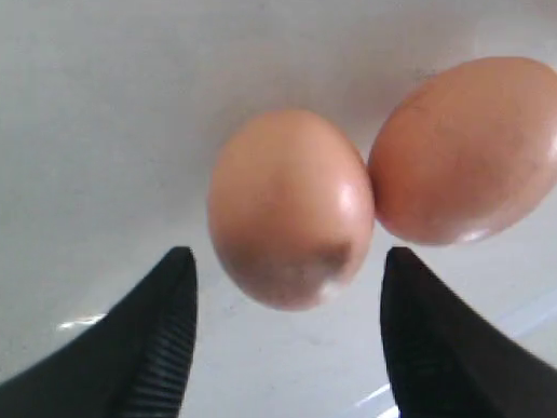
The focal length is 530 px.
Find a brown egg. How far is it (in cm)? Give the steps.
Location: (470, 152)
Edges: (459, 66), (488, 235)
Span in the image = √((488 − 459)² + (235 − 66)²) = 171 px
True span ≈ 4.4 cm
Depth = focal length × true span ÷ span in the image = 530 × 4.4 ÷ 171 = 13.6 cm
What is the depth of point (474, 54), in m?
0.16
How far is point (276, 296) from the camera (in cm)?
12.9
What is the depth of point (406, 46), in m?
0.15
